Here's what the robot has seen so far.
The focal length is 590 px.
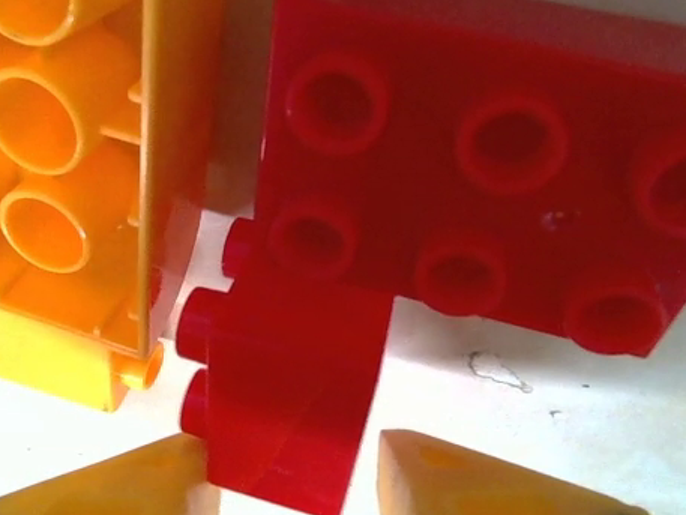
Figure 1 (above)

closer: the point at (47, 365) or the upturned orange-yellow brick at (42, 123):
upturned orange-yellow brick at (42, 123)
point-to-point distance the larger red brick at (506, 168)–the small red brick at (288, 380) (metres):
0.033
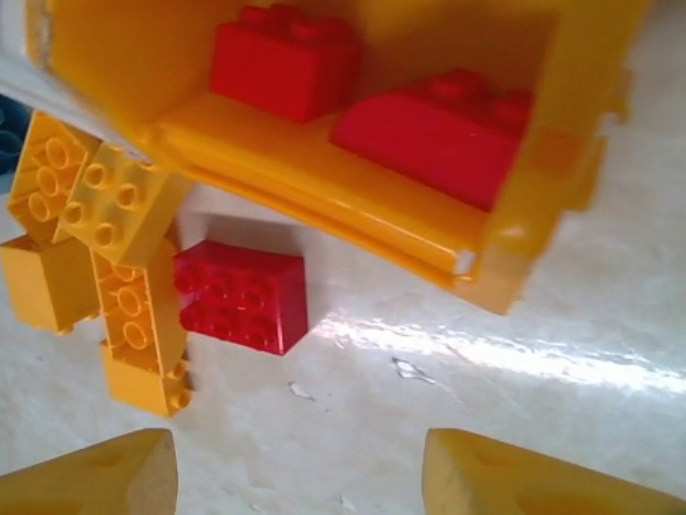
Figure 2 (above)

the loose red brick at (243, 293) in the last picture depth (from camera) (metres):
0.208
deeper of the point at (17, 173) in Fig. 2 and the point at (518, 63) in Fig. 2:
point at (17, 173) in Fig. 2
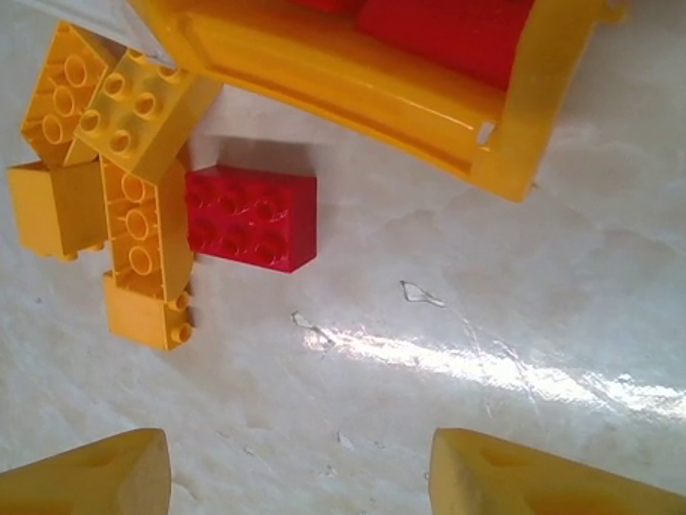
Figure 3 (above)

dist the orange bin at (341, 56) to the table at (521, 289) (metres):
0.096
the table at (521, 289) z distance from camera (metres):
0.196
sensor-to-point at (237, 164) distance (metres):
0.232
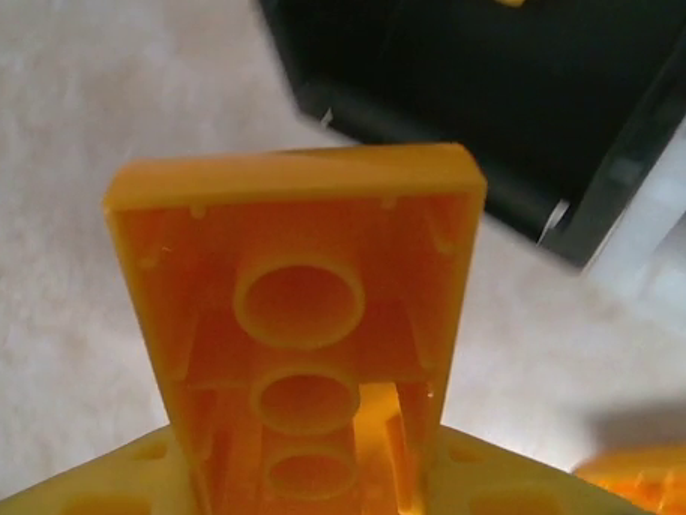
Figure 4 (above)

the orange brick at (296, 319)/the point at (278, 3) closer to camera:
orange brick at (296, 319)
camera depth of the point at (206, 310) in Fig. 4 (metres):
0.069
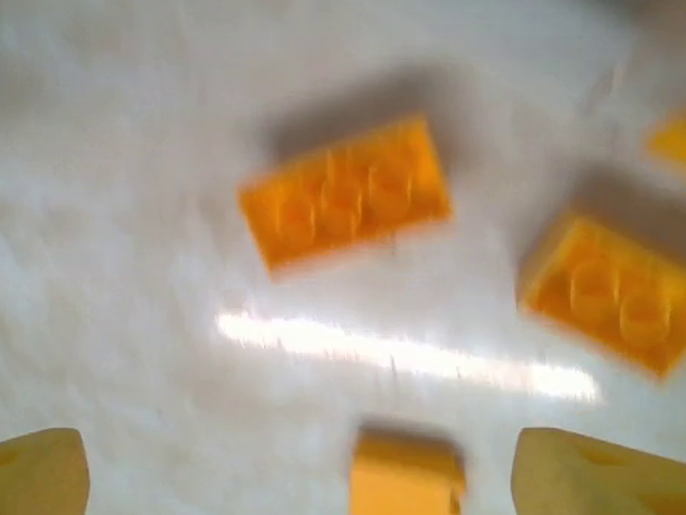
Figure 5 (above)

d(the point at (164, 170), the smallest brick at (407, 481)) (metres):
0.147
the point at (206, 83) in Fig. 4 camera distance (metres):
0.293
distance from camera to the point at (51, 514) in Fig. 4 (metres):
0.063
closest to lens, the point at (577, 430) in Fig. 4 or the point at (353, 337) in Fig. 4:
point at (353, 337) in Fig. 4
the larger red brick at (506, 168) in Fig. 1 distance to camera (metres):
0.058
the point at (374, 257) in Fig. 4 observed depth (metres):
0.067
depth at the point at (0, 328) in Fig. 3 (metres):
0.357
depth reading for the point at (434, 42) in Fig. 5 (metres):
0.181
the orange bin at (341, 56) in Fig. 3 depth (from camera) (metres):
0.152
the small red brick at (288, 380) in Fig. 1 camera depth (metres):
0.069
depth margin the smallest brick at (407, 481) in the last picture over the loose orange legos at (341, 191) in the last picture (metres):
0.041
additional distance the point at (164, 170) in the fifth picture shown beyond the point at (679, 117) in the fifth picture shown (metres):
0.078
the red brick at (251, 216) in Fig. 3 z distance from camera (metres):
0.213
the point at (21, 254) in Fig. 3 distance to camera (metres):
0.321
